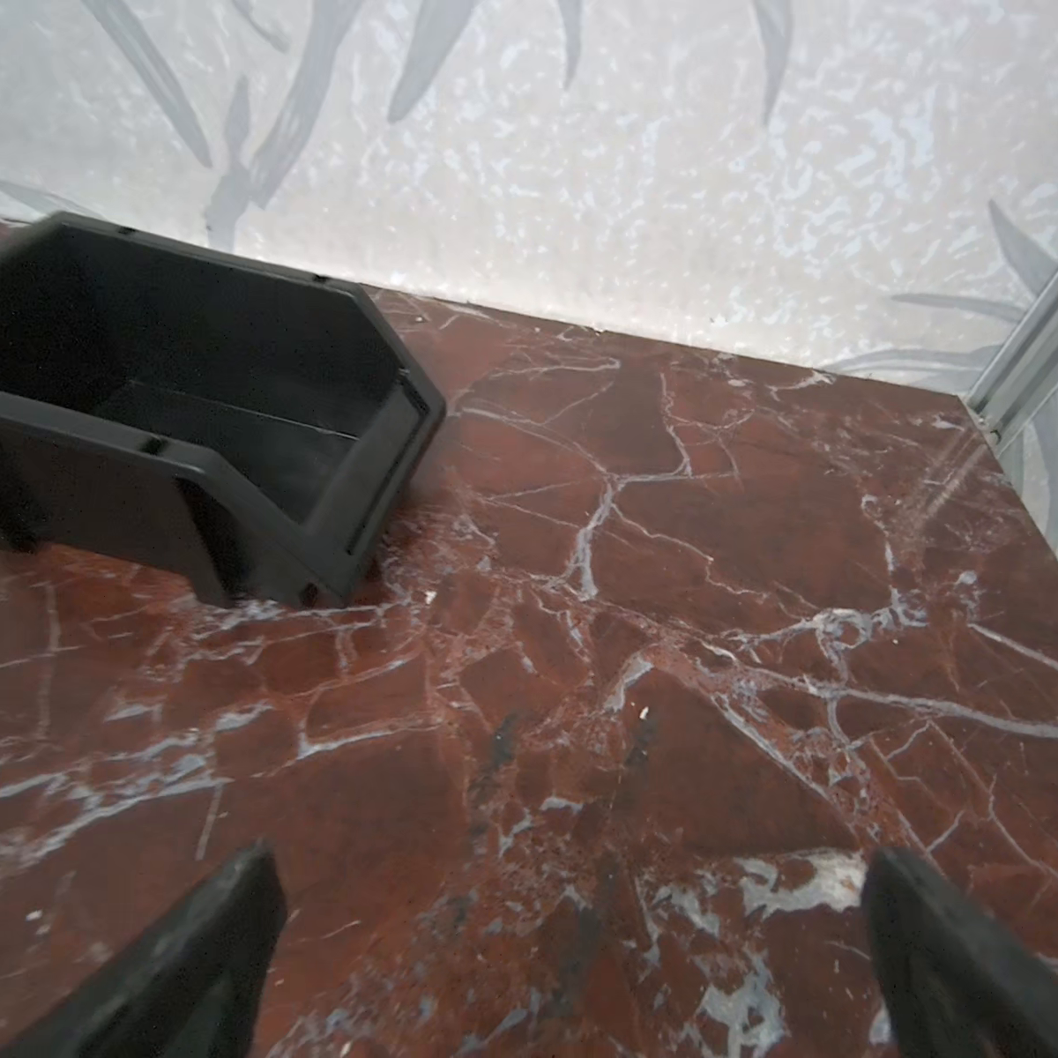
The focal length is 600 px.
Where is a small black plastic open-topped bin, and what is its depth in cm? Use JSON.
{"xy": [160, 402], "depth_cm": 31.7}
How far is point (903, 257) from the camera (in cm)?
43.3
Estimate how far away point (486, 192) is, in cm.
42.4
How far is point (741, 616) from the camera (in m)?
0.282
